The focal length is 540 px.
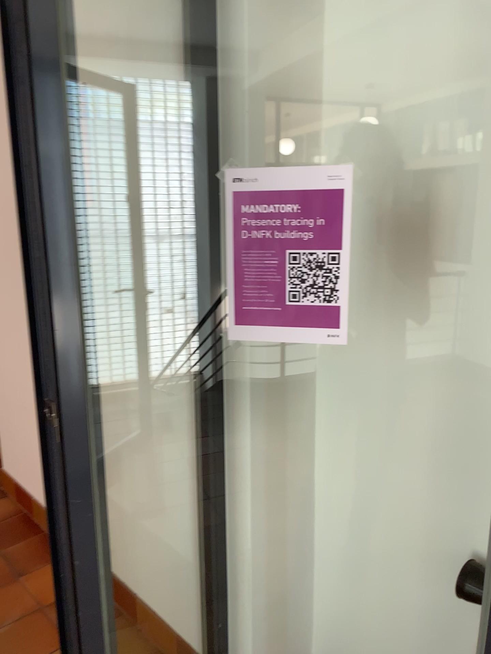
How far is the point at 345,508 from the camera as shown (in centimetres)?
161

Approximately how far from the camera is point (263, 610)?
1650 millimetres

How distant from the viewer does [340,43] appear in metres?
1.38

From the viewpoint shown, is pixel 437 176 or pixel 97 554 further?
pixel 437 176

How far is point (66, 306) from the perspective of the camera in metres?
1.04

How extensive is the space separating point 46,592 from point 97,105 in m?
1.94

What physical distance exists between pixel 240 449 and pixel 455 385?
0.57 metres

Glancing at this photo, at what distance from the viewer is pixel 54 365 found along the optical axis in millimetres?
1063

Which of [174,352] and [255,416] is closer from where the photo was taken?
[255,416]

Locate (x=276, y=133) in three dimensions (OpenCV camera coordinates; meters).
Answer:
(0.08, -0.48, 1.40)

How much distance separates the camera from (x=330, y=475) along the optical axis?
1.63 metres

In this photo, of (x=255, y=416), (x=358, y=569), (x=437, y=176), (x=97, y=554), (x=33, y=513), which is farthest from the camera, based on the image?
(x=33, y=513)

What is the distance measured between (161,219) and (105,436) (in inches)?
35.0

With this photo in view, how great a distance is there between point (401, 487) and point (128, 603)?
4.31 feet

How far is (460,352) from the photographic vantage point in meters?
1.27

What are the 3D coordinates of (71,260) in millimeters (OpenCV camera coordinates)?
(-329, -113, 1035)

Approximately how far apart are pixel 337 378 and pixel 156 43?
1061mm

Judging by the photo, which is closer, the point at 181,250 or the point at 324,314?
the point at 324,314

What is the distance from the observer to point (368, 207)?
1.40m

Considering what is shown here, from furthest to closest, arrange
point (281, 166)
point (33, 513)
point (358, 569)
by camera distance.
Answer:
point (33, 513)
point (358, 569)
point (281, 166)

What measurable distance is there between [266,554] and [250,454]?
0.36m

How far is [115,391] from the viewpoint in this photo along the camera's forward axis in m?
1.98

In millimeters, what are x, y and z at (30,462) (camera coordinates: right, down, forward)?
(-1159, 774, 2947)
